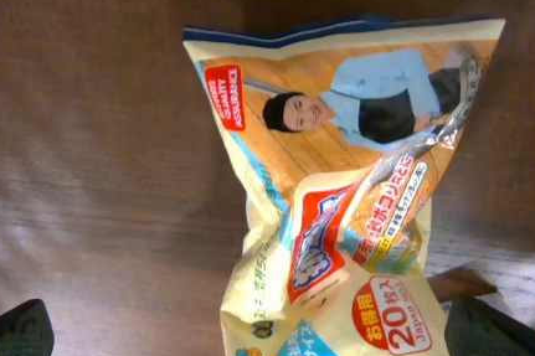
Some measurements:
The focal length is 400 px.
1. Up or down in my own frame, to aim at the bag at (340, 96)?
up
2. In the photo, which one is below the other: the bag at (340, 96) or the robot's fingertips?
the robot's fingertips
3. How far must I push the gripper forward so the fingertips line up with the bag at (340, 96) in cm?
9.6
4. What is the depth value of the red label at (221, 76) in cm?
17.1
